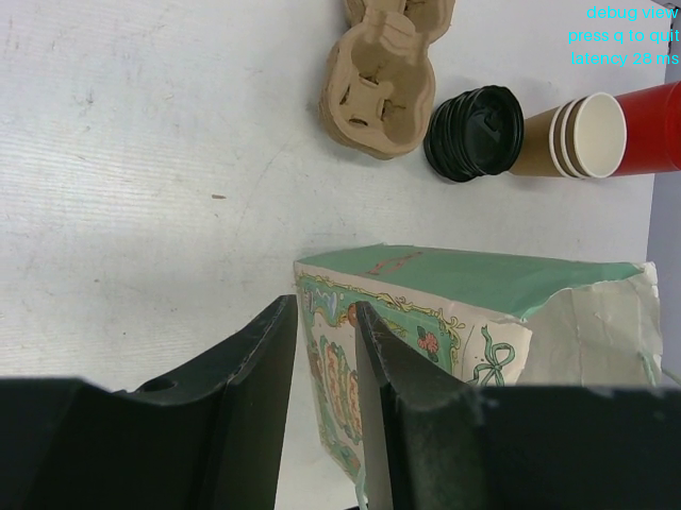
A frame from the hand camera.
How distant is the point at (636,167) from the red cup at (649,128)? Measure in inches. ~2.1 inches
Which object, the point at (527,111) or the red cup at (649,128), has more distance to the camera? the point at (527,111)
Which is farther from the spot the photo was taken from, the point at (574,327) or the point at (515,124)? the point at (515,124)
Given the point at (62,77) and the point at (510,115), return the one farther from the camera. the point at (510,115)
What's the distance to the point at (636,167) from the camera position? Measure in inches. ~20.1 inches
